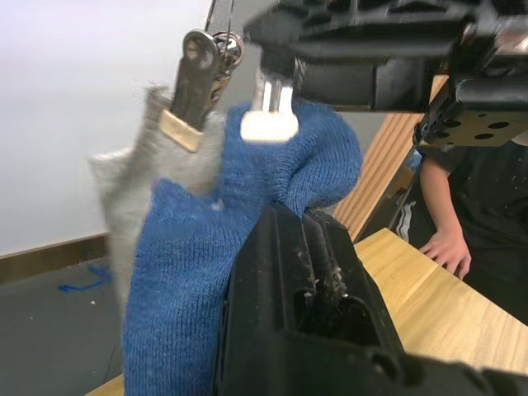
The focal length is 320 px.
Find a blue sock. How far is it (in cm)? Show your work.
Position in the image: (193, 237)
Edge pixels: (124, 370), (312, 105)
Apparent span = sqrt((312 - 124)^2 + (370 - 105)^2) = 325 px
True span ≈ 9.6 cm
Depth = focal length * true span / apparent span = 320 * 9.6 / 325 = 9.5 cm
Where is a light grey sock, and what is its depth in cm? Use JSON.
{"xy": [125, 173], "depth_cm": 12.5}
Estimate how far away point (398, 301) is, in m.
0.43
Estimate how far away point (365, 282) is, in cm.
6.8
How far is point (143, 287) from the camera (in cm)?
8.7
